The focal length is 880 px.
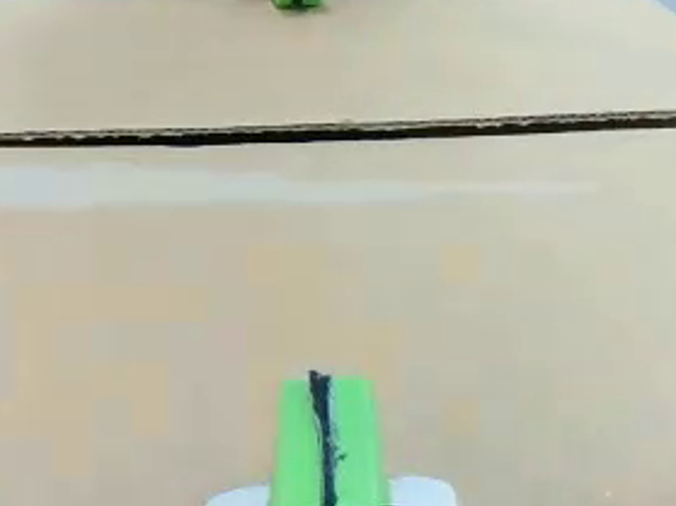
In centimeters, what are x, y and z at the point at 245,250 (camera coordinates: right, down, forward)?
(-2.1, 0.0, 19.9)

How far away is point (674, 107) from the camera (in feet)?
0.865

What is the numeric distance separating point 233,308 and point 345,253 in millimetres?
31

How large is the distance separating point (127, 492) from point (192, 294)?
0.170ft

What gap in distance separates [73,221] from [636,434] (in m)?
0.135

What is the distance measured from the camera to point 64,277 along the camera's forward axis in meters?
0.187

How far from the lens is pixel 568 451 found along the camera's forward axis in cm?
16.4

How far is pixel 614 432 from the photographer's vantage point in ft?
0.556

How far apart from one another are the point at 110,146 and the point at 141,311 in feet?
0.212

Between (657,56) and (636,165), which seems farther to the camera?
(657,56)

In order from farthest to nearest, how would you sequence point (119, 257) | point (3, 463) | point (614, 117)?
point (614, 117) > point (119, 257) > point (3, 463)

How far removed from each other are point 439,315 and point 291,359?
3.5cm

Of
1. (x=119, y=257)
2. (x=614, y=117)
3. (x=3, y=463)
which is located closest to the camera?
(x=3, y=463)

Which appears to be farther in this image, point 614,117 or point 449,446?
point 614,117

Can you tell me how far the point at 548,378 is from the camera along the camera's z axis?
0.588ft

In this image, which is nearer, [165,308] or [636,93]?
[165,308]

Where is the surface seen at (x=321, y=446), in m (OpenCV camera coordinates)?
(-0.002, 0.028, 0.124)

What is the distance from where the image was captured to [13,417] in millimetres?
156

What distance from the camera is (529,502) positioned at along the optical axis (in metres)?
0.155

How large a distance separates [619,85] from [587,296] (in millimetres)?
101

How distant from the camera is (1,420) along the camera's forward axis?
0.155 meters

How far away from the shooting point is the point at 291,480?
0.385 ft

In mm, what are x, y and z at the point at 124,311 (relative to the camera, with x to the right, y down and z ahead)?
(-45, 13, 181)
